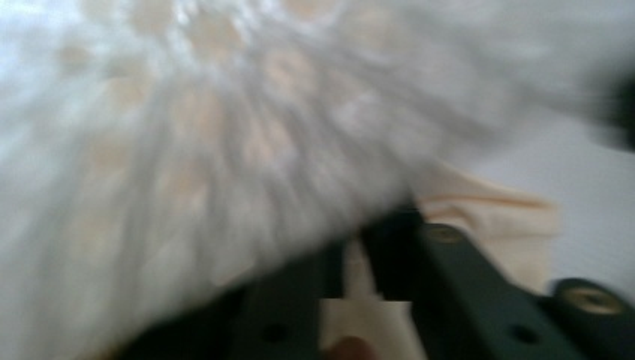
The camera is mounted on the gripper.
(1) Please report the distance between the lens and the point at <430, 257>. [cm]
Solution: About 6.4 cm
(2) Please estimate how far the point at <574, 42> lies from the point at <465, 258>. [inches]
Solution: About 7.0 in
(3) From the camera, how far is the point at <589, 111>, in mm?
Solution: About 142 mm
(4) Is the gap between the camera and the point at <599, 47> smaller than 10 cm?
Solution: No
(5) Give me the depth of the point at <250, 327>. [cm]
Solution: About 5.0 cm
